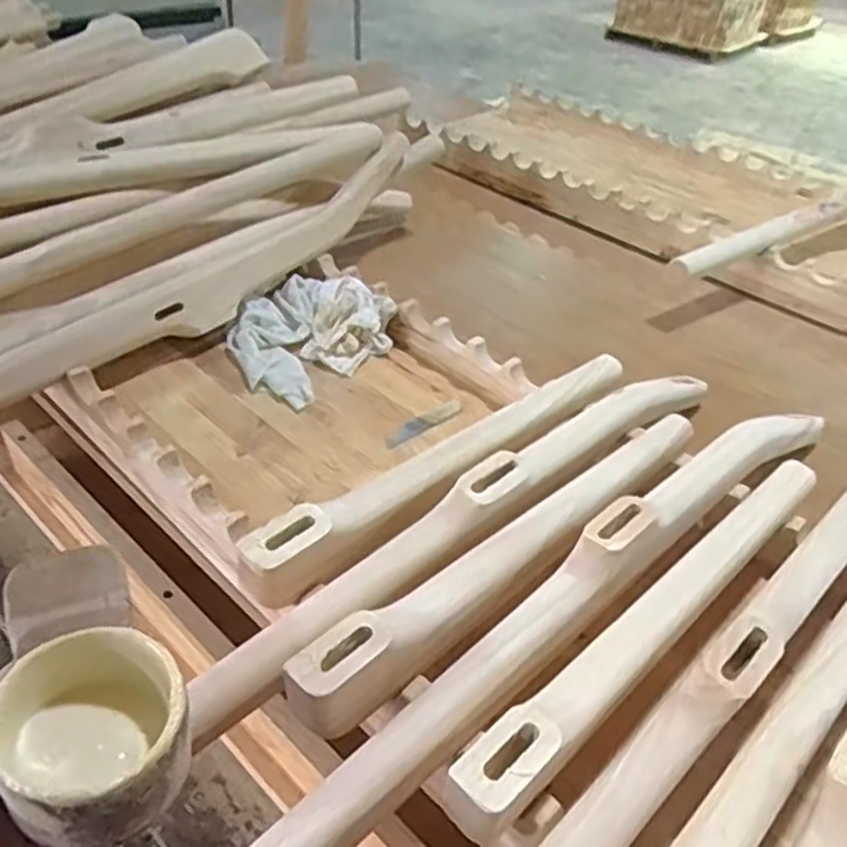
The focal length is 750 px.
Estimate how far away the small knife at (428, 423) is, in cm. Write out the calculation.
Edge pixels: (386, 441), (461, 403)
Physical size parallel to the image plane ≈ 8.6 cm
Size in the image = √((461 − 386)² + (441 − 403)²) = 84 px
Distance = focal length × physical size / size in the image = 750 × 8.6 / 84 = 76.8 cm
